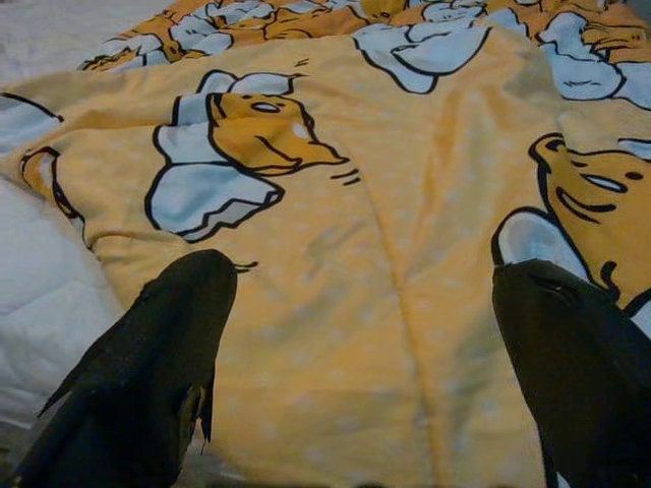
What is the true 3D distance from the point at x=450, y=444 to the point at x=212, y=473, in mm?
roughly 158 mm

Let me know the depth of the point at x=496, y=18. In mm, please.
roughly 646 mm

I'd like the distance from the camera to the point at x=212, y=473. In mm, please.
roughly 279 mm

Answer this for the image: the point at x=179, y=392 closer to the camera than the point at x=319, y=53?
yes

Tell me the distance from the camera to the point at x=309, y=399. In mm, please.
roughly 267 mm

Please identify which of the point at x=590, y=328 and the point at x=450, y=444 is nearest the camera.
the point at x=590, y=328

